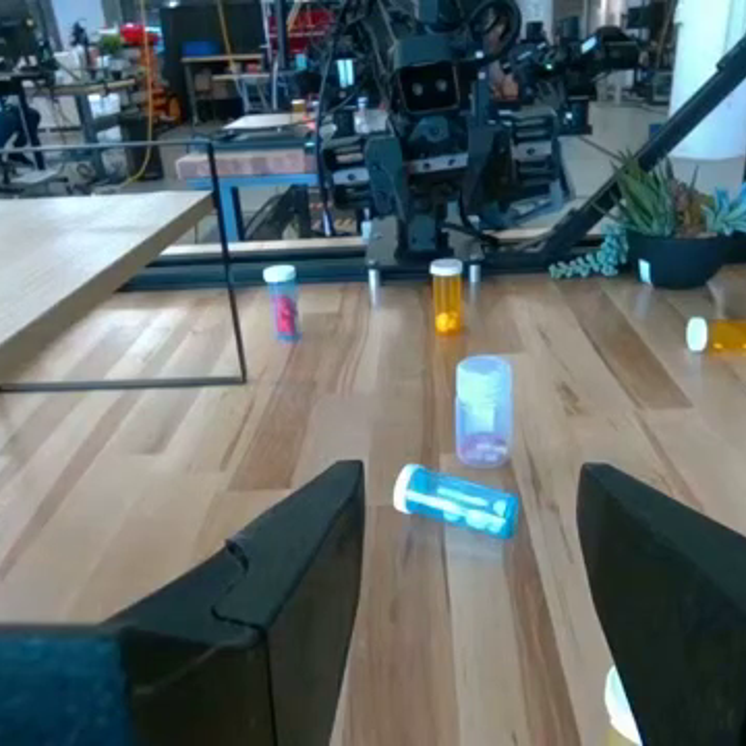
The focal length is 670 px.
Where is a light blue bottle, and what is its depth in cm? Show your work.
Position in the image: (434, 496)
Edges: (395, 485), (516, 516)
Span in the image = sqrt((516 - 395)^2 + (516 - 485)^2) = 125 px
Real span: about 6.5 cm
Depth = focal length * real span / span in the image = 670 * 6.5 / 125 = 34.8 cm
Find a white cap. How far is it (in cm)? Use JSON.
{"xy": [444, 268], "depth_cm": 57.1}
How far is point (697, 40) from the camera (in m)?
3.44
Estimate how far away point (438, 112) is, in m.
0.56
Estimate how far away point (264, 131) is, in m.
1.94
